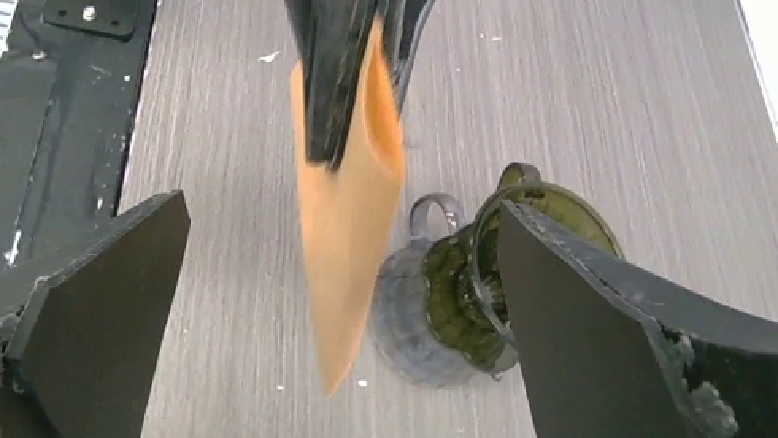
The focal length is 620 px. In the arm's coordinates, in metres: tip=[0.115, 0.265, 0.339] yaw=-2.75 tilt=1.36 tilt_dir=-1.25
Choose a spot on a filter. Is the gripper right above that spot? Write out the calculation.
Filter: at (351, 219)
Spot straight below the gripper: (338, 213)
Error right in the picture ≈ 0.002 m
Error up in the picture ≈ -0.002 m
Picture right, in the arm's axes = (cos(yaw), sin(yaw)) = (cos(-2.75), sin(-2.75)) = (-0.924, -0.382)
Picture up, in the arm's axes = (-sin(yaw), cos(yaw)) = (0.382, -0.924)
Move = error right × picture right + error up × picture up = 0.002 × (-0.924, -0.382) + (-0.002) × (0.382, -0.924) = (-0.003, 0.001) m
Goal = tip + move = (0.115, 0.265) + (-0.003, 0.001) = (0.112, 0.266) m
Length of the move = √((-0.003)² + 0.001²) = 0.003 m
Lined up (within 0.02 m)? 0.003 < 0.02, so yes
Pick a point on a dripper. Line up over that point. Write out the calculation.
Dripper: at (448, 292)
Spot straight below the gripper: (338, 213)
Error right in the picture ≈ 0.134 m
Error up in the picture ≈ 0.038 m (as if seen from straight overhead; perspective puts the point's pixel below the landing spot)
Picture right, in the arm's axes = (cos(yaw), sin(yaw)) = (cos(-2.75), sin(-2.75)) = (-0.924, -0.382)
Picture up, in the arm's axes = (-sin(yaw), cos(yaw)) = (0.382, -0.924)
Move = error right × picture right + error up × picture up = 0.134 × (-0.924, -0.382) + 0.038 × (0.382, -0.924) = (-0.109, -0.086) m
Goal = tip + move = (0.115, 0.265) + (-0.109, -0.086) = (0.006, 0.179) m
Length of the move = √((-0.109)² + (-0.086)²) = 0.139 m
Lined up before moving (within 0.02 m)? 0.139 ≥ 0.02, so no
